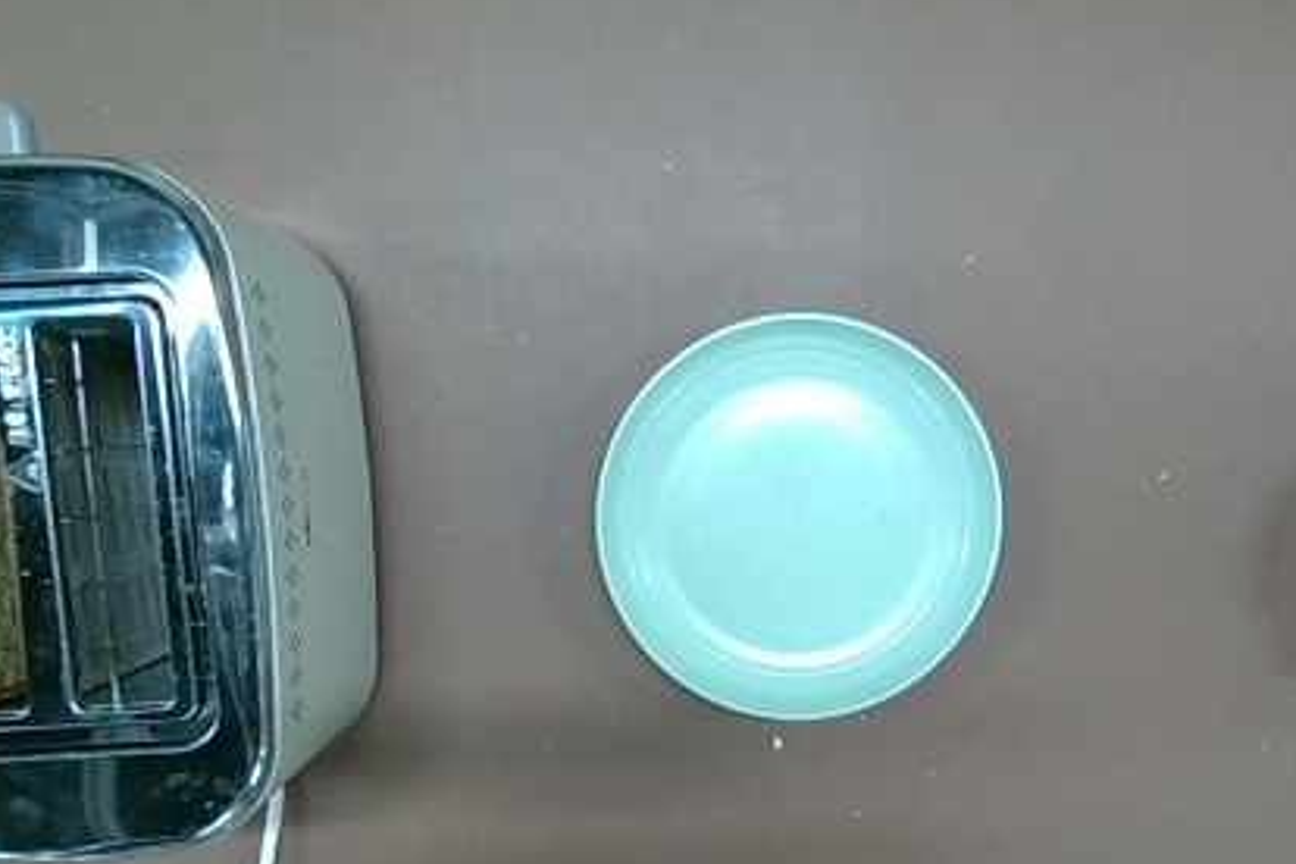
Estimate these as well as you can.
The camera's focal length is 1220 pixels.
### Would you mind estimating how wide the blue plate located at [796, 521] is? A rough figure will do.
Probably around 198 millimeters.

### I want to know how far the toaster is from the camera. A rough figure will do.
It's roughly 414 millimeters from the lens.

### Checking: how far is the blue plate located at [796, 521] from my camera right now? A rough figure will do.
About 608 millimeters.

